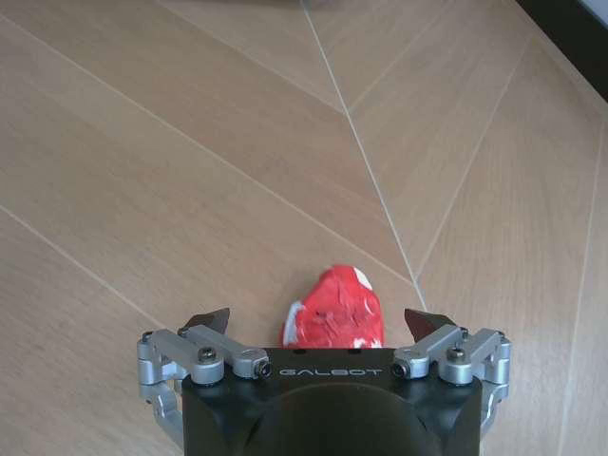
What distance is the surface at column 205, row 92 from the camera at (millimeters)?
366 mm

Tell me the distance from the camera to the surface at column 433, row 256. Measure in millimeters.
325 mm

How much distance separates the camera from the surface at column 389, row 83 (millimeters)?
441 mm

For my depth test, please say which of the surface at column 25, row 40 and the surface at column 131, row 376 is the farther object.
the surface at column 25, row 40

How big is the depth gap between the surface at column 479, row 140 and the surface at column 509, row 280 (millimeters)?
94 mm

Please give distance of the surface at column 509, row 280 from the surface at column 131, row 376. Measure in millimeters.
312 mm

